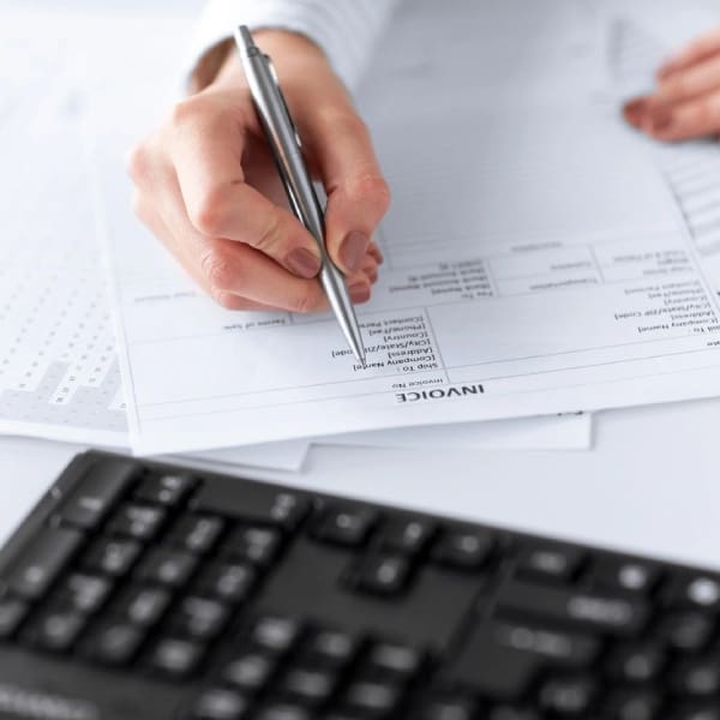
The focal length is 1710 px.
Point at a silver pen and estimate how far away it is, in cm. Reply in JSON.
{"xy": [295, 177], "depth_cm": 57.2}
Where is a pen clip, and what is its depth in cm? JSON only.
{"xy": [282, 99], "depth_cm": 58.8}
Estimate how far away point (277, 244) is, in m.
0.558
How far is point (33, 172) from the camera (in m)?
0.681
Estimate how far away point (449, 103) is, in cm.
71.6
